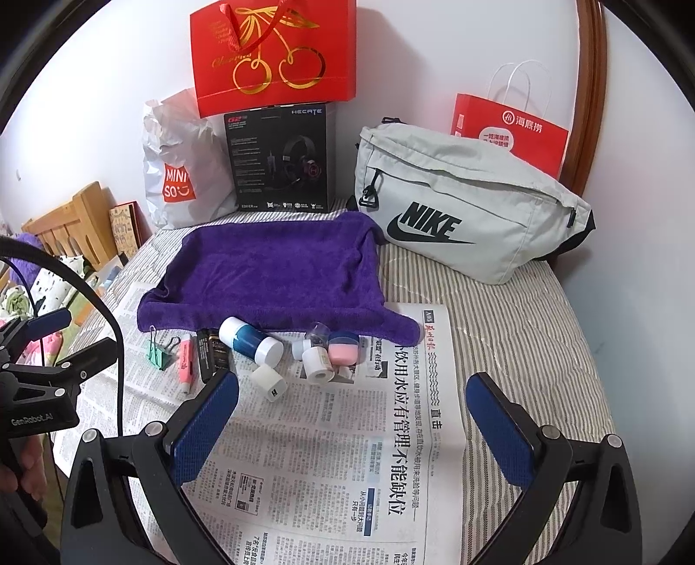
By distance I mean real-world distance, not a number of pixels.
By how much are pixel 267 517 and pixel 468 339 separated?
1.014 ft

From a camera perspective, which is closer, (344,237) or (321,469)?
(321,469)

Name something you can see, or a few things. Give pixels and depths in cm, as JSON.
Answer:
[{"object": "pink jar", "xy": [343, 350], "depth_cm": 29.2}, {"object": "white charger plug", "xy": [269, 381], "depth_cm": 25.0}]

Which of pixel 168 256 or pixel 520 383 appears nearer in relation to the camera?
pixel 520 383

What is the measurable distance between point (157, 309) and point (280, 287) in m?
0.189

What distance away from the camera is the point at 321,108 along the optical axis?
38.6 centimetres

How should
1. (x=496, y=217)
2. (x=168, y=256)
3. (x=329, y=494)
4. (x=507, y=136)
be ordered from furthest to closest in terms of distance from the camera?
1. (x=168, y=256)
2. (x=507, y=136)
3. (x=496, y=217)
4. (x=329, y=494)

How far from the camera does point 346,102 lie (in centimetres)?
44.7

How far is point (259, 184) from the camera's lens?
50.6 cm

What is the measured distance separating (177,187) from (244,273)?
0.848ft

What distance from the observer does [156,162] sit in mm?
403

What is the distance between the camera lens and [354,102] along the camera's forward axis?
44.6 cm

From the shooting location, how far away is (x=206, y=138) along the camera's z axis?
0.408 metres

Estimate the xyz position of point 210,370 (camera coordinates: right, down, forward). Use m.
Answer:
(-0.165, 0.086, 0.268)

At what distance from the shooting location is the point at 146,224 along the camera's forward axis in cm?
71.3

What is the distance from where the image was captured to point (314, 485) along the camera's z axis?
198mm

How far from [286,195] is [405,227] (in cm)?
26.9

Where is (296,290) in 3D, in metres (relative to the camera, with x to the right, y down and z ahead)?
(-0.080, -0.008, 0.374)
